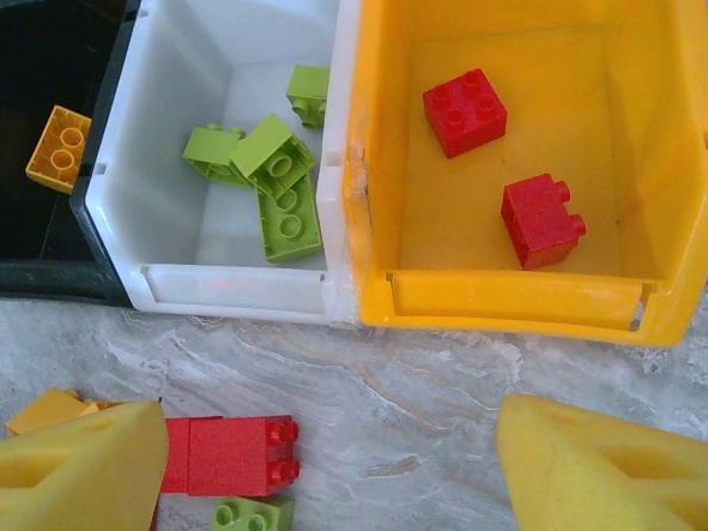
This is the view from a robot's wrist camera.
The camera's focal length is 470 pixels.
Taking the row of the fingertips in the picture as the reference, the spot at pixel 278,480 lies below it.
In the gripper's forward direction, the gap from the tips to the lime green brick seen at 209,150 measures 18.4 cm.
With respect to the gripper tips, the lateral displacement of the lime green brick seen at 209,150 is 6.4 cm left.
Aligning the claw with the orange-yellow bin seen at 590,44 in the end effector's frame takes 13.7 cm right and 6.3 cm up.
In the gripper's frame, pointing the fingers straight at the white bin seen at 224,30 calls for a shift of 6.1 cm left and 6.9 cm up.
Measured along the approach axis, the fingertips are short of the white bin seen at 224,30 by 23.8 cm.
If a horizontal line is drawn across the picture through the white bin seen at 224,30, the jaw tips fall below it.
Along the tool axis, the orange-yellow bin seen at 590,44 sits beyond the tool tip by 19.3 cm.
